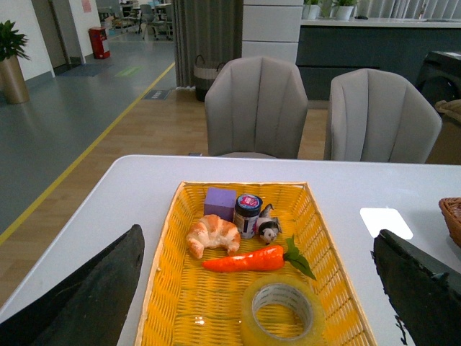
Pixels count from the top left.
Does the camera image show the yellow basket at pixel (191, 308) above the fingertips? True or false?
False.
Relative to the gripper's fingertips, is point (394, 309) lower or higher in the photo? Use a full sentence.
In the photo, point (394, 309) appears lower than the gripper's fingertips.
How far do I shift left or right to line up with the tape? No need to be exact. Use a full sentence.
To be in line with the tape, the fingertips should slide 77 mm right.
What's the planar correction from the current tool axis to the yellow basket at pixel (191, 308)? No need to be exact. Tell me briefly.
Move 66 mm left and 310 mm down.
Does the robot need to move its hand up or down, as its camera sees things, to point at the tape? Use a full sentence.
In the wrist camera frame, the gripper points at the tape by going down.
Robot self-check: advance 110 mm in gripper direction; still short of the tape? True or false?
True
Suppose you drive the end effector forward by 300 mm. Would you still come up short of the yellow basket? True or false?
False
